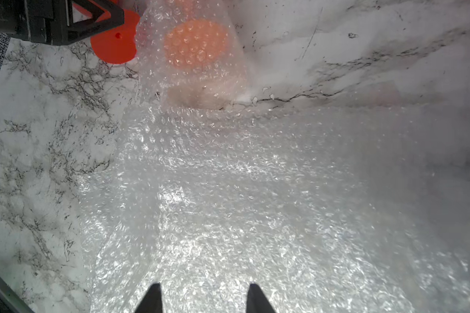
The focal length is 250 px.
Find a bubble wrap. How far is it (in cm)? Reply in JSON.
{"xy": [287, 201], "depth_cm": 24.3}
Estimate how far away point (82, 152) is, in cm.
39.6
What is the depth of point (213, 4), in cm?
25.3
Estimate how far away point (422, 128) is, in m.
0.21
